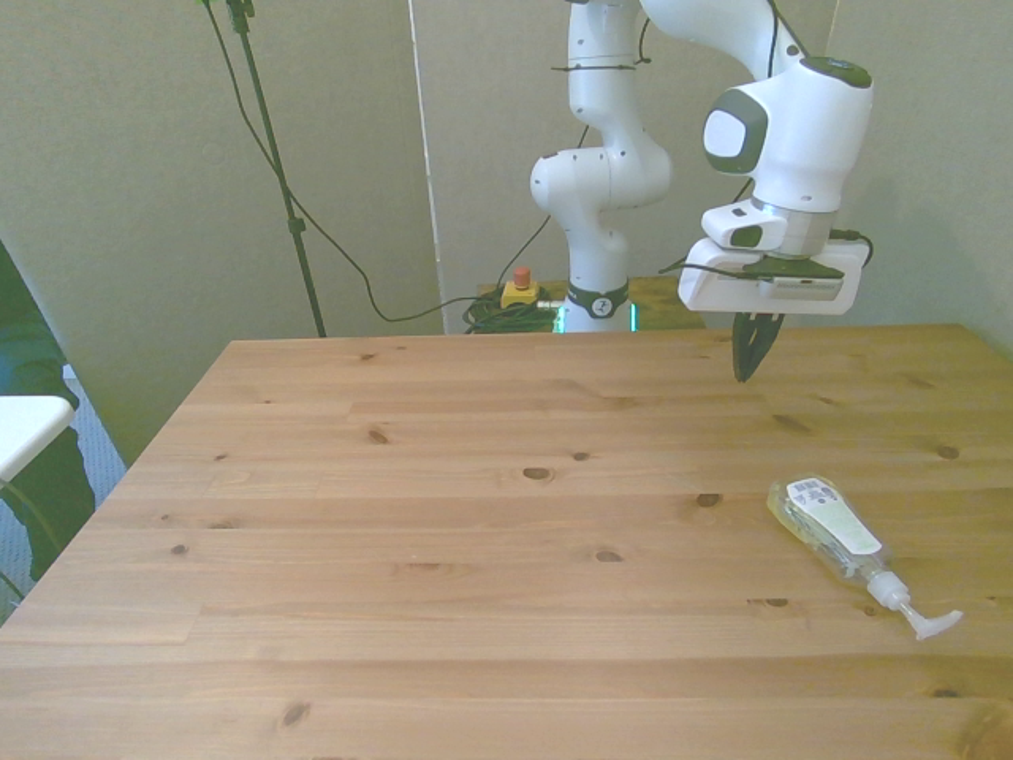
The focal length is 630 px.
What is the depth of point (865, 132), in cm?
60.0
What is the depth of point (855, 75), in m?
0.577
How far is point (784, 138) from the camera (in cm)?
61.3
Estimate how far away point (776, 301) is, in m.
0.704
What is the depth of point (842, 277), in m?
0.695
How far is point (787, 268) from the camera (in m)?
0.687
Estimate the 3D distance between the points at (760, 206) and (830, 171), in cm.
7.0
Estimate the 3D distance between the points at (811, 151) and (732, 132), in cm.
9.1
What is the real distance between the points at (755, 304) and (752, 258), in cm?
6.0
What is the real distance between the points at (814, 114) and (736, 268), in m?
0.163
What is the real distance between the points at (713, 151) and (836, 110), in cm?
13.7
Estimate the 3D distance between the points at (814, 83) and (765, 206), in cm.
11.7
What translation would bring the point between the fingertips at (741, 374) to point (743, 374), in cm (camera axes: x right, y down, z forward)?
-0.3, 0.0, -1.3
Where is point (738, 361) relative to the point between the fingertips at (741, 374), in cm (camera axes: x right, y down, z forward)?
-1.0, -1.5, -1.8
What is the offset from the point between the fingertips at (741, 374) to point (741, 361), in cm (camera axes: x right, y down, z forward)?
-0.9, -1.5, -2.3
